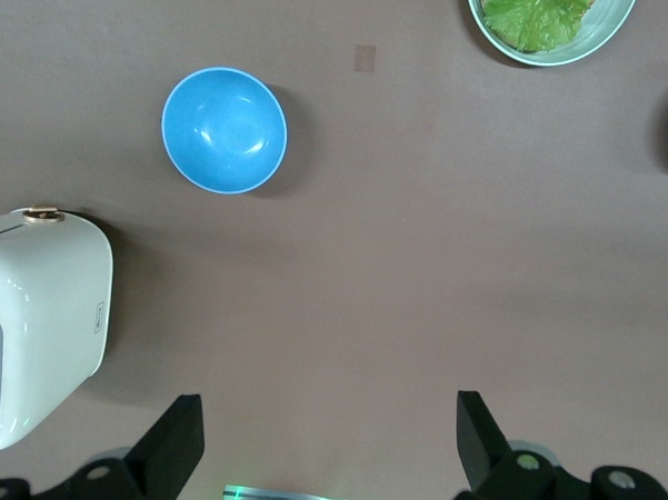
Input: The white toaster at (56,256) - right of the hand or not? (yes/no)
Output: No
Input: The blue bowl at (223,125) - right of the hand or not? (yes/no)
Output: No
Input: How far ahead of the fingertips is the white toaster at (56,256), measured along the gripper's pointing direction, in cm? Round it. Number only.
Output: 29
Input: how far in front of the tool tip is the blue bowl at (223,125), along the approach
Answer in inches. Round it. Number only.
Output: 14
